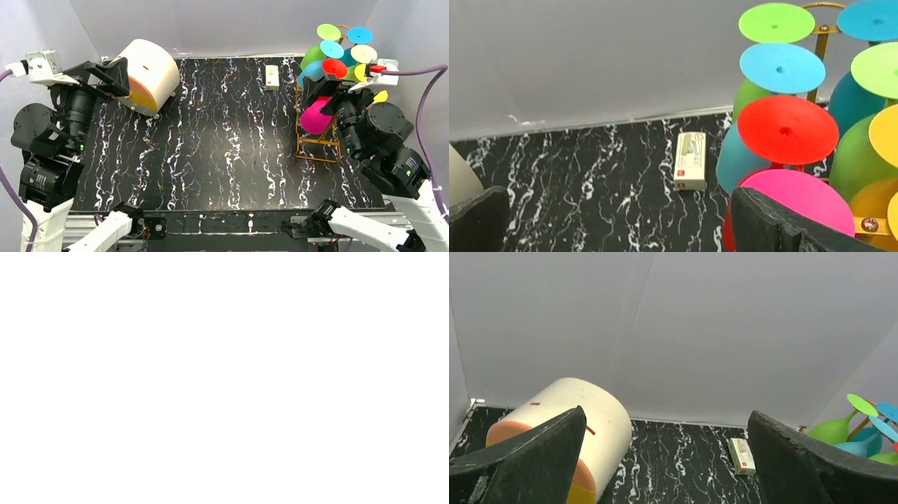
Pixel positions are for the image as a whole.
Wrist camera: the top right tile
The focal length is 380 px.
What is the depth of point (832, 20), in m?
0.674
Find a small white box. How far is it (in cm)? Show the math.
Pixel: (690, 161)
Opposite edges: (675, 161), (706, 161)
Apparent size = 706 - 675 = 31 px
Actual size ≈ 5.6 cm
Distance from the camera = focal length · actual size / apparent size = 380 · 5.6 / 31 = 68.6 cm
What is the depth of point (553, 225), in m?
0.703
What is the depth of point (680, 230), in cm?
63.9
